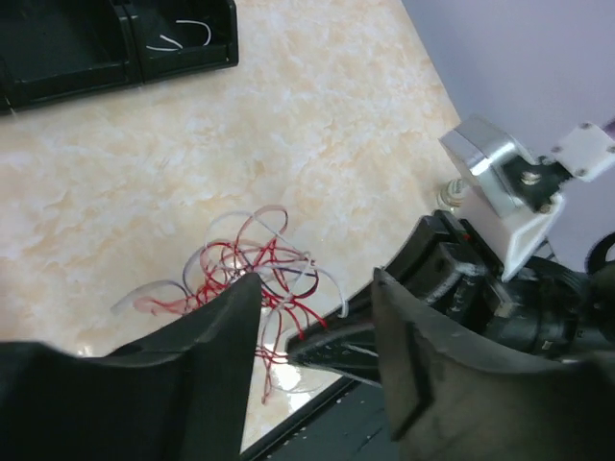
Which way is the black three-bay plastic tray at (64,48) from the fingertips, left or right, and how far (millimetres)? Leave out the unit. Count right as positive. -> -265
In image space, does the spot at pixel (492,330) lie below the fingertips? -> yes
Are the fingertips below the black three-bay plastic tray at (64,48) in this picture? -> yes
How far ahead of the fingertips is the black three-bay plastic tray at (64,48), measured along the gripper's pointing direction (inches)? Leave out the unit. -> 12.4
